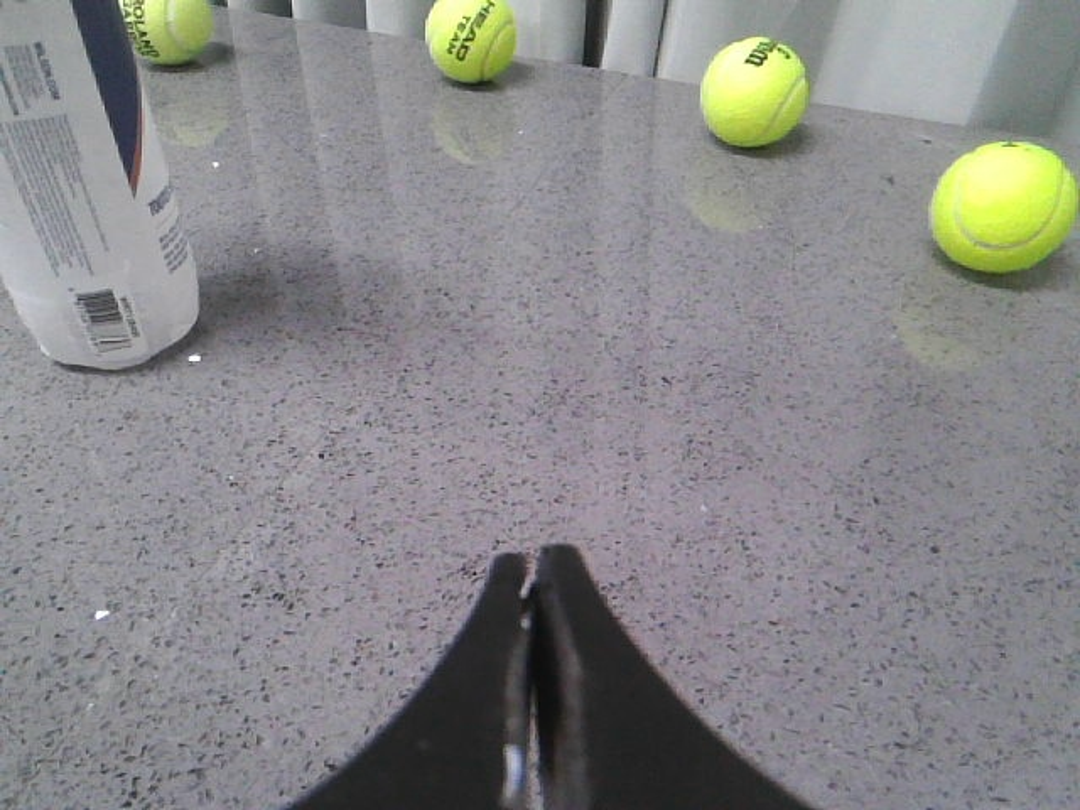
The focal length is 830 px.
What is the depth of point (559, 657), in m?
0.09
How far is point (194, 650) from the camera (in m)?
0.26
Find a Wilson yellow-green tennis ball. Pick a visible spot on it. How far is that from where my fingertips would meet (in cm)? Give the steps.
Where the fingertips would meet: at (556, 613), depth ≈ 11.7 cm
Wilson yellow-green tennis ball: at (1003, 203), depth ≈ 40.7 cm
Forward = object depth - fingertip depth = 40.7 - 11.7 = 29.0 cm
Right of the fingertips ≈ 22.5 cm
Down from the fingertips ≈ -12.0 cm
Straight-line distance = √(forward² + right² + down²) = √(29.0² + 22.5² + (-12.0)²) = 38.6 cm
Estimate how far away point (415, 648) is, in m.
0.26
